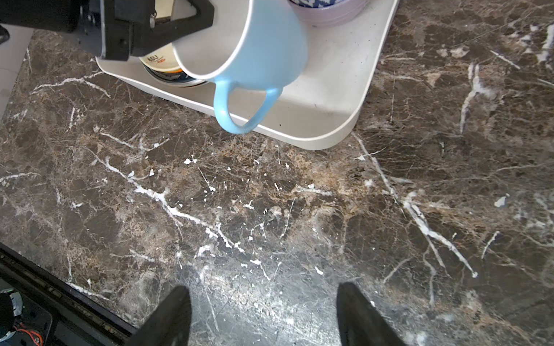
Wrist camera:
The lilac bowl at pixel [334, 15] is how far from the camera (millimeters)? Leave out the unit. 247
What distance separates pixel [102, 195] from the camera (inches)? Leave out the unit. 14.9
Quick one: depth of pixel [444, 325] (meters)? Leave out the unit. 0.238
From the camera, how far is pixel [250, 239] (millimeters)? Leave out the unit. 300
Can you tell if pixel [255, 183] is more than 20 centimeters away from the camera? Yes.
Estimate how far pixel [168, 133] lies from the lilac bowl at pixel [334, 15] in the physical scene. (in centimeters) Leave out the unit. 26.8
